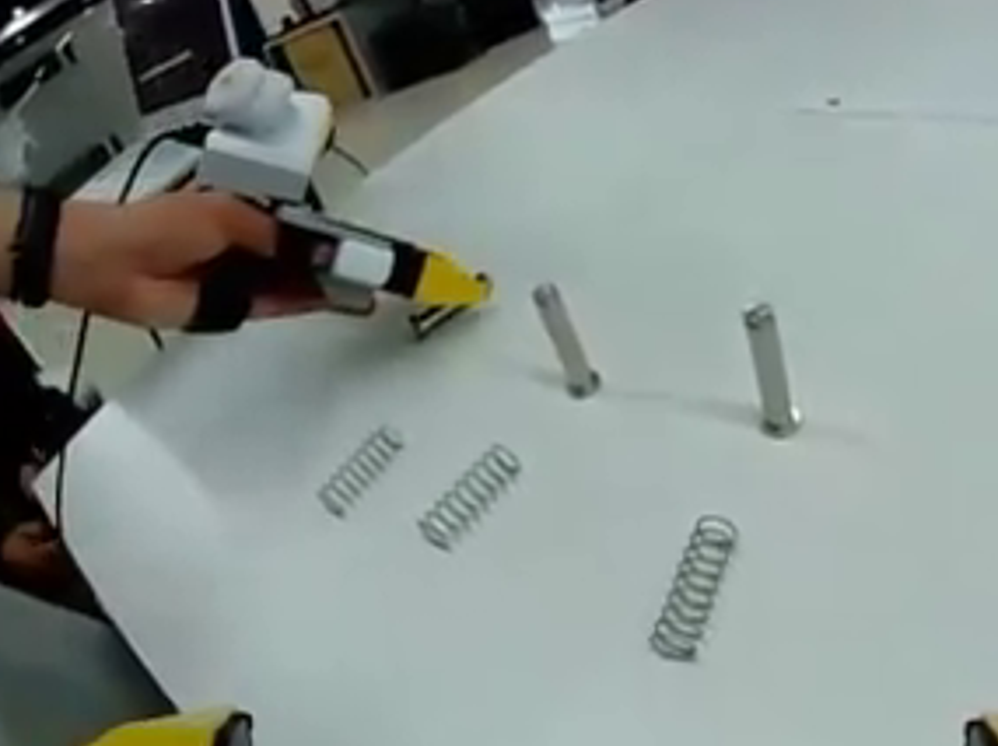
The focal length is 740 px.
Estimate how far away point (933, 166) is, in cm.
42.6
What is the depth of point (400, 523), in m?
0.335
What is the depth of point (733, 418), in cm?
31.7
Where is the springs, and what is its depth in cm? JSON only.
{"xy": [470, 495], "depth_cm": 33.2}
